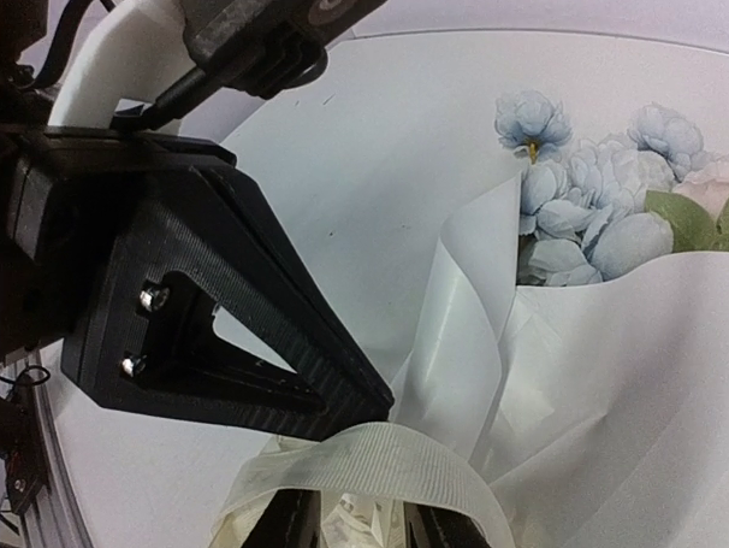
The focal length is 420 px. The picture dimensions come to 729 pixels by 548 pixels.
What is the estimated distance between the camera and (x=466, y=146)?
1.101 feet

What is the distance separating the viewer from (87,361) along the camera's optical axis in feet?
0.30

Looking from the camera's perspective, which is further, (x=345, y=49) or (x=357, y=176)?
(x=345, y=49)

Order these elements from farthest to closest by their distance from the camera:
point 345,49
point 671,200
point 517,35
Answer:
point 345,49
point 517,35
point 671,200

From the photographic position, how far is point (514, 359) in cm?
14.3

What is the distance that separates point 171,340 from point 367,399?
0.180 feet

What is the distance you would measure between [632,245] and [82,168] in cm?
17.9

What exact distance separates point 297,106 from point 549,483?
1.806ft

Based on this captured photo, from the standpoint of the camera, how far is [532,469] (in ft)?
0.36

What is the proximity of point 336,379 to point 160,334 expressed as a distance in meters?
0.05

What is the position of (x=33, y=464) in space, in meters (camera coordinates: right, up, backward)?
(-0.327, -0.189, -0.289)

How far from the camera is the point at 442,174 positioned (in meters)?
0.33

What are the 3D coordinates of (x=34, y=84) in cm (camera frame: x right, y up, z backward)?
(-11.6, 6.7, -10.3)

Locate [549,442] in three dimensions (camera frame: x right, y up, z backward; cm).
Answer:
(6.0, -5.4, -11.8)

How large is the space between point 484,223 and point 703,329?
0.09m

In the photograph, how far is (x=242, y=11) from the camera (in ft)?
0.24

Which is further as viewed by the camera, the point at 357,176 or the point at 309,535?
the point at 357,176

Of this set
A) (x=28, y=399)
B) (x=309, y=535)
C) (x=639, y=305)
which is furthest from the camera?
(x=28, y=399)

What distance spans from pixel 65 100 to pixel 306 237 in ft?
0.89

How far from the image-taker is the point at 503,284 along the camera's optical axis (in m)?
0.15

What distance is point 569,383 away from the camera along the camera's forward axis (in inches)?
5.00

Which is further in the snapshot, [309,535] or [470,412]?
[470,412]

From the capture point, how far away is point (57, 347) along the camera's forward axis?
17.10 inches
